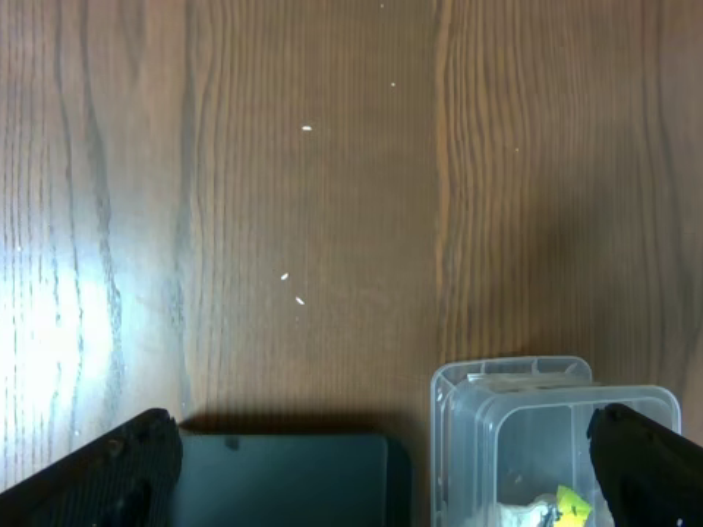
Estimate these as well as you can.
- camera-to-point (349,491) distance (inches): 14.1
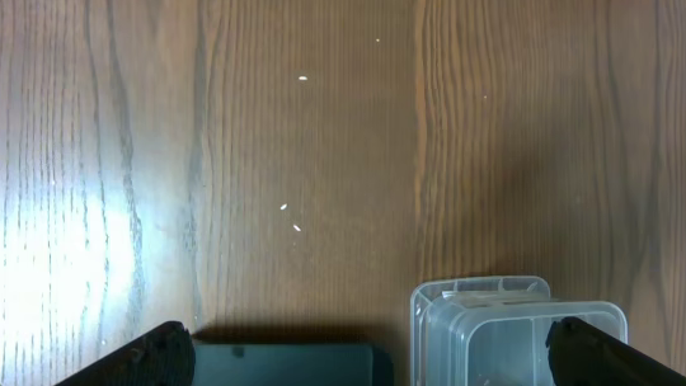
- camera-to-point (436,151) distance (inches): 15.2
